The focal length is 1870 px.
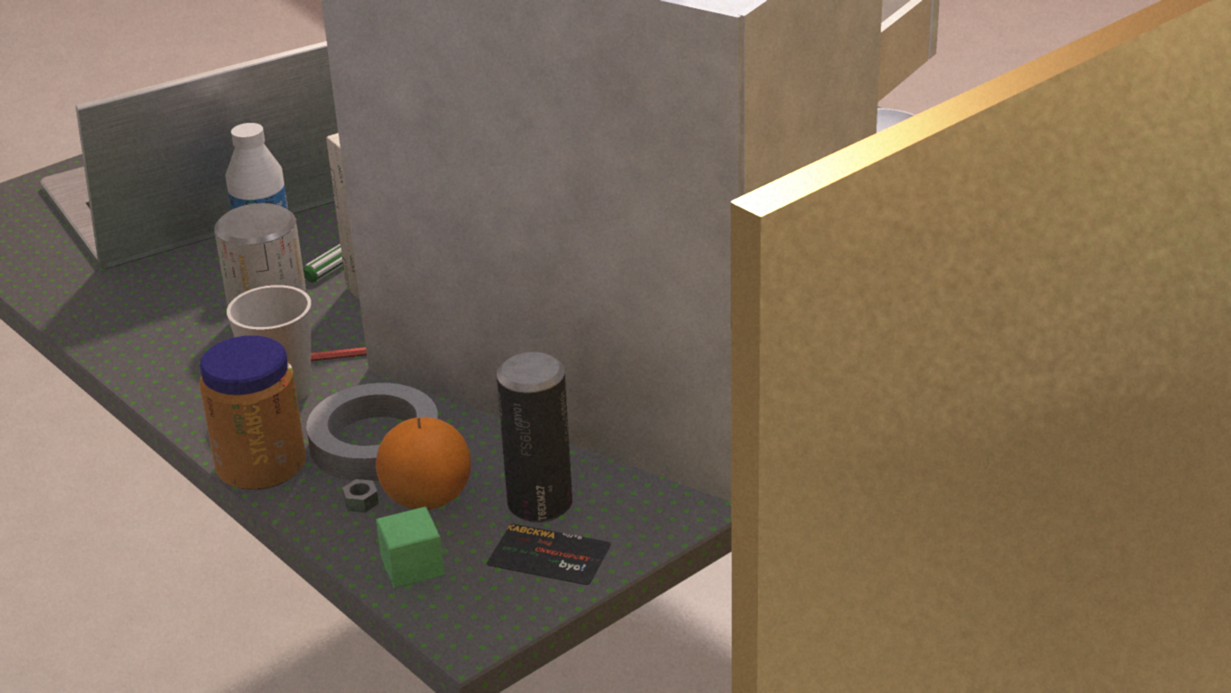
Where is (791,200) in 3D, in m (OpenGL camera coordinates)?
(0.082, 0.068, -0.871)

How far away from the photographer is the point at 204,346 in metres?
1.741

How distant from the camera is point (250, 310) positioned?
5.425 ft

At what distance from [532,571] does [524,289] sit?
0.773 ft

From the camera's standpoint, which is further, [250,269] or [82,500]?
[82,500]

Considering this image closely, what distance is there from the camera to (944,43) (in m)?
4.121

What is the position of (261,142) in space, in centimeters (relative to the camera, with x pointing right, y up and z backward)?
(-33.7, 19.4, -178.1)

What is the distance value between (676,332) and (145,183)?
2.100 ft

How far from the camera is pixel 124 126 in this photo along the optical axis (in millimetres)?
1763

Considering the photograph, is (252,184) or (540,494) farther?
(252,184)

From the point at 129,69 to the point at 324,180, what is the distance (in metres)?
2.389

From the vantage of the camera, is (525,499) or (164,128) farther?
(164,128)

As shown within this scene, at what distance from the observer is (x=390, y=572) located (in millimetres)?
1435

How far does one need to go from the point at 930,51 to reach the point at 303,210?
27.61 inches

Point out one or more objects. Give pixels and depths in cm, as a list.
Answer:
- laptop (189, 151): 182.4 cm

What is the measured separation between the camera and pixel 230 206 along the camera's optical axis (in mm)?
1813

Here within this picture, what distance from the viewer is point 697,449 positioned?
150.7 centimetres

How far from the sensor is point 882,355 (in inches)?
38.21
